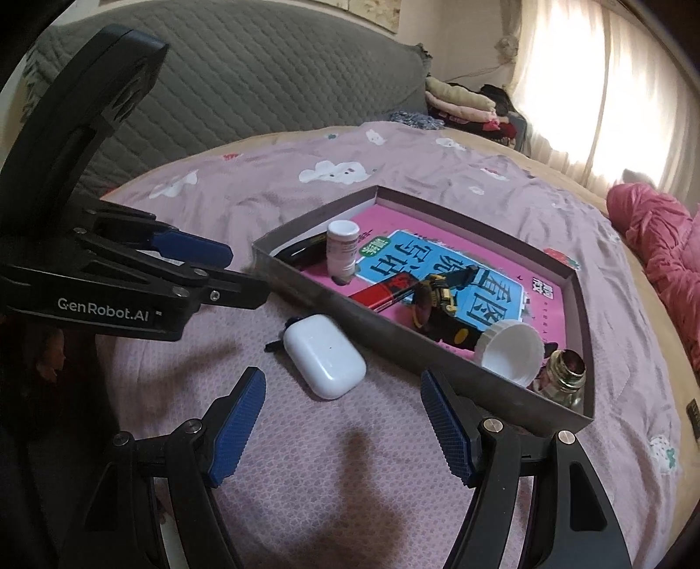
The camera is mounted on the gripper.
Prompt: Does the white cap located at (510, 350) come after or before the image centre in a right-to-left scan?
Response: before

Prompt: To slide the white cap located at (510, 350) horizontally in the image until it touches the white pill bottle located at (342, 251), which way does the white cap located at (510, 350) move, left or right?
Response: left

